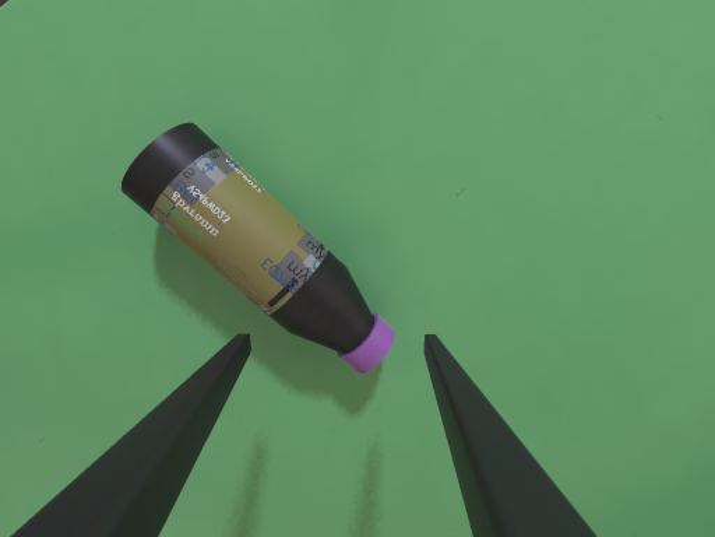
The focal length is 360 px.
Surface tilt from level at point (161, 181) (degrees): 1
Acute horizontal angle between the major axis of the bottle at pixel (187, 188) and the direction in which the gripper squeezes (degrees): 45
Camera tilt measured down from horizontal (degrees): 73
